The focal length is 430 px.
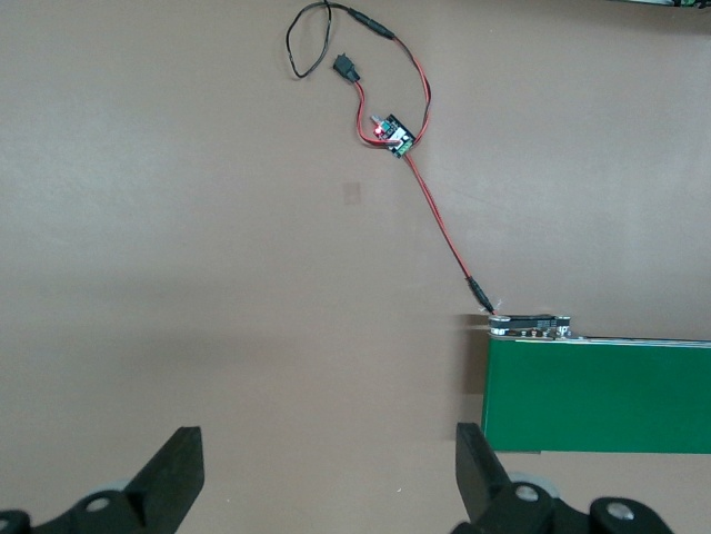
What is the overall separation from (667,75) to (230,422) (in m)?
0.78

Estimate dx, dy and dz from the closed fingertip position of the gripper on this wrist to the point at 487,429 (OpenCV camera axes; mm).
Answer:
(178, 145, 398)

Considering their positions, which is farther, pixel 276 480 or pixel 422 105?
pixel 276 480

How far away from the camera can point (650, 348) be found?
56.0 cm

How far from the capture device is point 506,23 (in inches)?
22.50

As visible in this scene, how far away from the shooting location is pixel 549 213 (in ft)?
1.98

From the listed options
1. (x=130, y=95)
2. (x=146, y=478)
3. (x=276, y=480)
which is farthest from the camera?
(x=276, y=480)

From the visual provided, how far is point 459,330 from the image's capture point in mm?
616

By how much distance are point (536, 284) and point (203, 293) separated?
46.7 cm

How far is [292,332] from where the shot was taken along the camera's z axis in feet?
1.98

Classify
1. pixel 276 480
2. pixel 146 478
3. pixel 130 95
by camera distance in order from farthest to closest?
pixel 276 480 > pixel 130 95 > pixel 146 478

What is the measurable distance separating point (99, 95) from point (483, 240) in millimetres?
546

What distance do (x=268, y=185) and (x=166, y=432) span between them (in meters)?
0.38

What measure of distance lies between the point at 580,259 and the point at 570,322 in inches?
3.60

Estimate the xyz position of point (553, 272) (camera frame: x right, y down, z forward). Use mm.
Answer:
(279, 0, 614)

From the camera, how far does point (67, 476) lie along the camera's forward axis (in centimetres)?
60.5

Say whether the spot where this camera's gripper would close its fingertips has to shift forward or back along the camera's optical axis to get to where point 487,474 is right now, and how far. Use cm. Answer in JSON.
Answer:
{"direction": "back", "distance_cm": 4.8}

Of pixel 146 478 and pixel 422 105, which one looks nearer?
pixel 146 478

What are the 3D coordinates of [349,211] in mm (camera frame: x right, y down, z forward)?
(-13, -82, 588)

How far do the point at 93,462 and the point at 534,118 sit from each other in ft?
2.57

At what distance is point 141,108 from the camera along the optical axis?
55.7cm

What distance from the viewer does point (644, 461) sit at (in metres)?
0.66

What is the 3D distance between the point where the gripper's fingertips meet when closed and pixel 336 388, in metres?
0.46

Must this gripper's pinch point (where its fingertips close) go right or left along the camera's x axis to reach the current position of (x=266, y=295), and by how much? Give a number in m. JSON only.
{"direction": "left", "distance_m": 0.118}

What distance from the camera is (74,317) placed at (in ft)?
1.91

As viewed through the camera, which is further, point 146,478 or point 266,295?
point 266,295

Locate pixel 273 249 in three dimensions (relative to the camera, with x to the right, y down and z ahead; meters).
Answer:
(-0.116, -0.030, 0.588)
